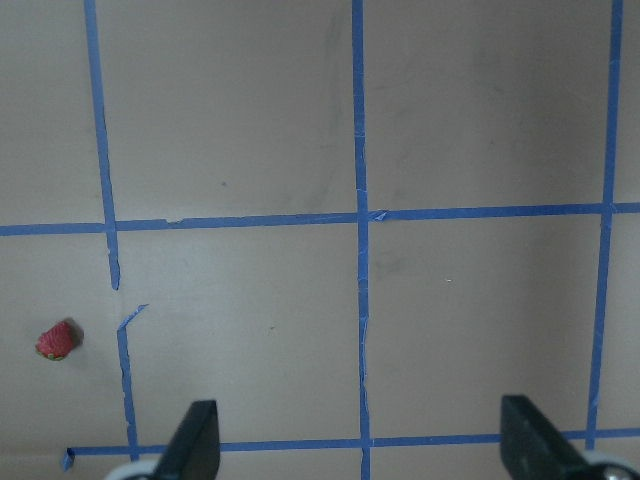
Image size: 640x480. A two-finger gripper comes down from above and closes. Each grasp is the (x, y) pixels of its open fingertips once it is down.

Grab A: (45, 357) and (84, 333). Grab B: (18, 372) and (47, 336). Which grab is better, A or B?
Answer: A

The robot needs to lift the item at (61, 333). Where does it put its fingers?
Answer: [[41, 323], [80, 357]]

